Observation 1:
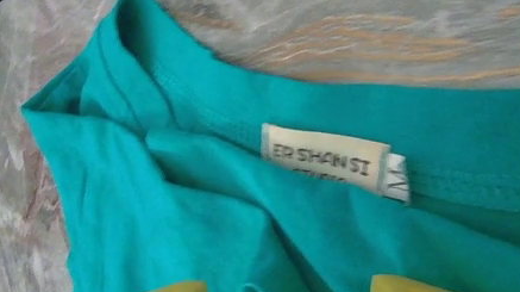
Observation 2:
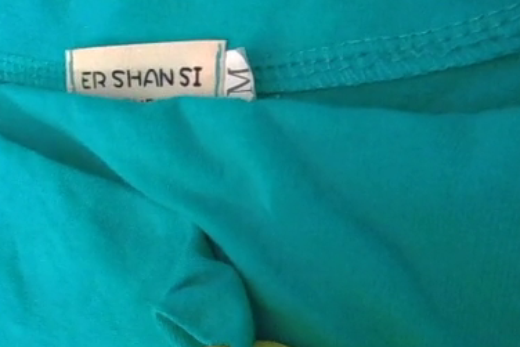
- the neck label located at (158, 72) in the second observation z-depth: 10.4 cm
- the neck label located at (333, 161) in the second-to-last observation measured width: 1.2 cm
